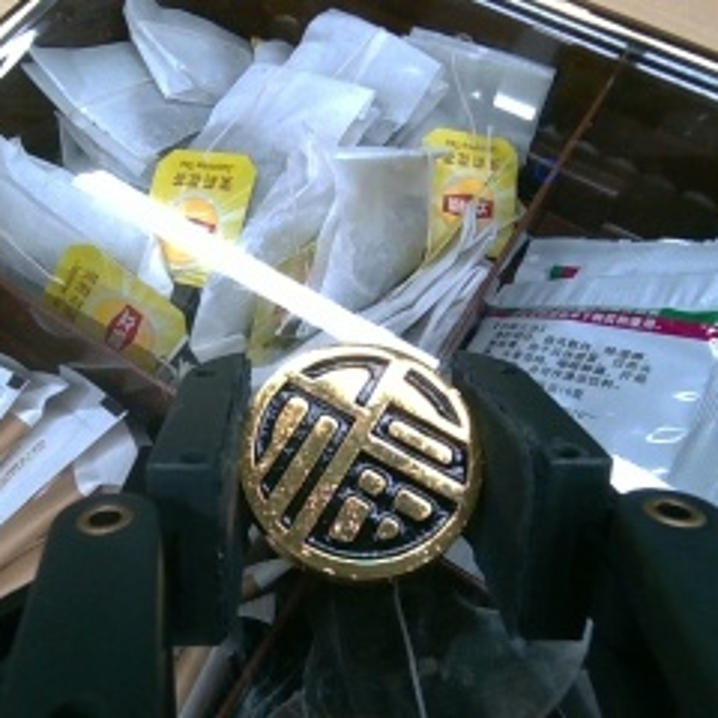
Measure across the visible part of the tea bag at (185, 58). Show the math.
Actual size ≈ 2.9 cm
Opposite edges: (132, 38), (236, 77)
Size in pixels = √((236 - 132)² + (77 - 38)²) = 111 px
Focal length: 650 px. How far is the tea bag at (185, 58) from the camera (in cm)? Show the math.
Depth = focal length · actual size / size in pixels = 650 · 2.9 / 111 = 17.0 cm
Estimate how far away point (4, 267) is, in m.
0.156
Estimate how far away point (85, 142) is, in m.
0.158
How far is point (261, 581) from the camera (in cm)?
10.9
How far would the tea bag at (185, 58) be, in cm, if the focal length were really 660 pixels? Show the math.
Depth = focal length · actual size / size in pixels = 660 · 2.9 / 111 = 17.2 cm
